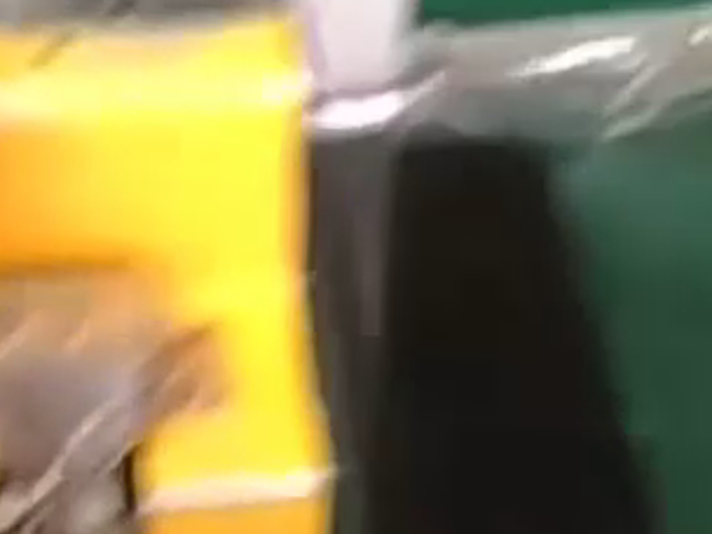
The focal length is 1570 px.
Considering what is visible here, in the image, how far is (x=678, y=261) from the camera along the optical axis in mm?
499

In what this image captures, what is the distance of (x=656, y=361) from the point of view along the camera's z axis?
0.478 meters

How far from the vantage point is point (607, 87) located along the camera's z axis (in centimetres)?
53.7

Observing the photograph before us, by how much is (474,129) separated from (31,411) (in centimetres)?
23.2

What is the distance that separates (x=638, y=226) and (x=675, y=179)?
0.023 m

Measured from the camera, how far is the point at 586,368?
18.76 inches

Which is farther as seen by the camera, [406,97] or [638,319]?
[406,97]

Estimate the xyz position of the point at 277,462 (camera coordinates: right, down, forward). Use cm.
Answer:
(-1.8, 4.4, 35.9)

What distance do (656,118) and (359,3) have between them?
112 millimetres

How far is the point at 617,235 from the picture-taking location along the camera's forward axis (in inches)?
19.83

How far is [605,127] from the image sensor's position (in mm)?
528

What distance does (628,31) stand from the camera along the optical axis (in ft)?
1.820

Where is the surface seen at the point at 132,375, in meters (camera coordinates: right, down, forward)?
(-0.049, 0.024, 0.339)

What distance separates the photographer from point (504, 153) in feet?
1.713

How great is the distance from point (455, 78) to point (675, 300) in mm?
111

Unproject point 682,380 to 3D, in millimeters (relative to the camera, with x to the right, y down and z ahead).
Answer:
(96, 33, 473)

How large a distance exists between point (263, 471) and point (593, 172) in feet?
0.664

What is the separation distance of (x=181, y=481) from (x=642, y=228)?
0.212 metres

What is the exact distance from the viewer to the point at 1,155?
334 mm
